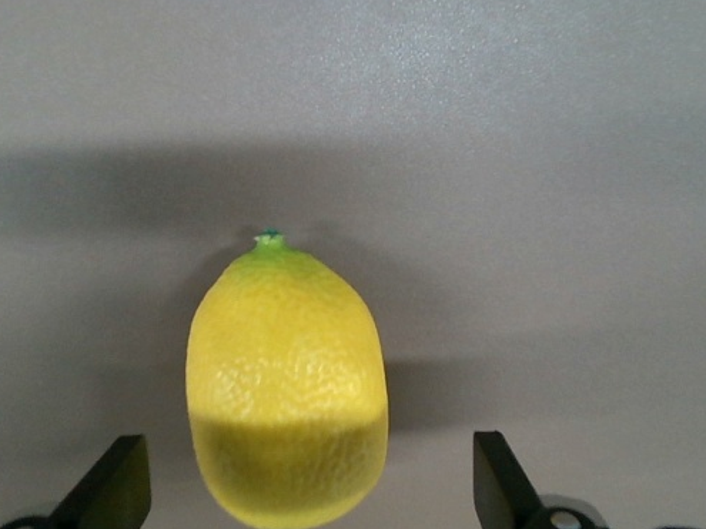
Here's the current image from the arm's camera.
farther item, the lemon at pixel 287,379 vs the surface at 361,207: The surface at 361,207.
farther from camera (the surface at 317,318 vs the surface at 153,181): The surface at 153,181.
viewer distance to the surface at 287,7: 17 cm.
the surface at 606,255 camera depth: 19 cm.
